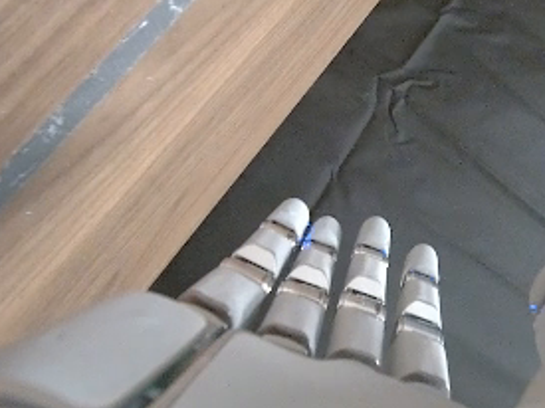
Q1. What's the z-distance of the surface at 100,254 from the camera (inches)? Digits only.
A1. 13.3

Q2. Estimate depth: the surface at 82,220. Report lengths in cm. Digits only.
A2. 29.5

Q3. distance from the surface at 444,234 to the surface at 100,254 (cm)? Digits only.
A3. 34.1

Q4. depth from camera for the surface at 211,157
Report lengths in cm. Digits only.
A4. 39.8

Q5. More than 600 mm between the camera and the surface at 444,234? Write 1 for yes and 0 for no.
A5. 0

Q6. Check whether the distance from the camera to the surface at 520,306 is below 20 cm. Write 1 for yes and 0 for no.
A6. 0

